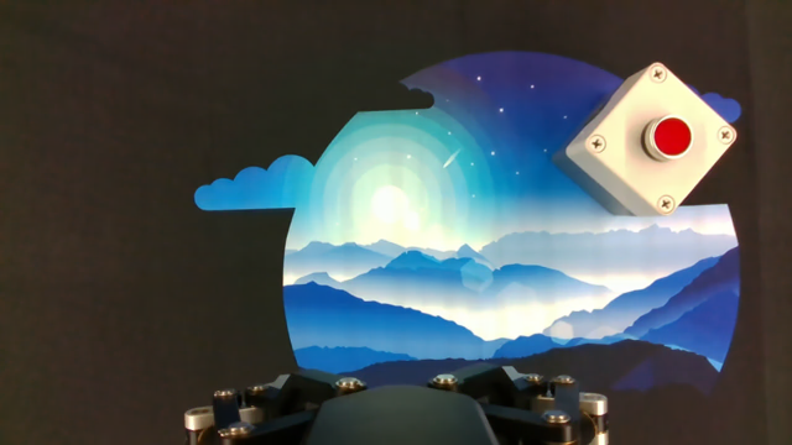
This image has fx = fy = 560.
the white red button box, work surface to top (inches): 3.8
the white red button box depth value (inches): 13.8
